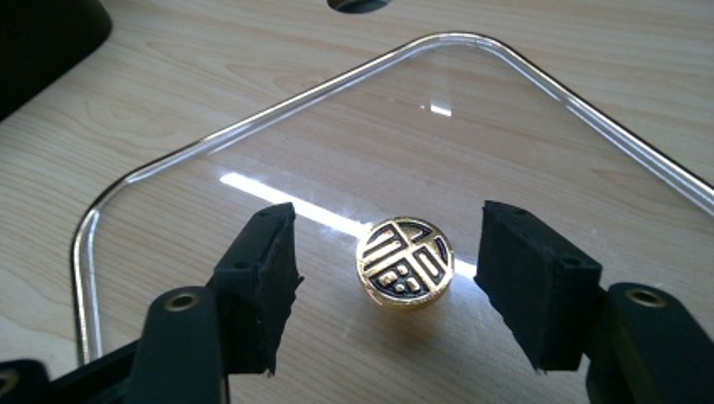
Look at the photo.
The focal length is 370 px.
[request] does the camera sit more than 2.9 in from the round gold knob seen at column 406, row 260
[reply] yes
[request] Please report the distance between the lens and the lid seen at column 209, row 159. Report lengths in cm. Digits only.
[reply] 19.6
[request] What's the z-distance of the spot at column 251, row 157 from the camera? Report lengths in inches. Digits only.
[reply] 7.6
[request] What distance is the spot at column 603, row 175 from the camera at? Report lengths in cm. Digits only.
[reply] 16.5
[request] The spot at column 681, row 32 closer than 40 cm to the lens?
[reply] yes
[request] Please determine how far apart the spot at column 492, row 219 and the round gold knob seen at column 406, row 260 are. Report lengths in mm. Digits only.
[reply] 38
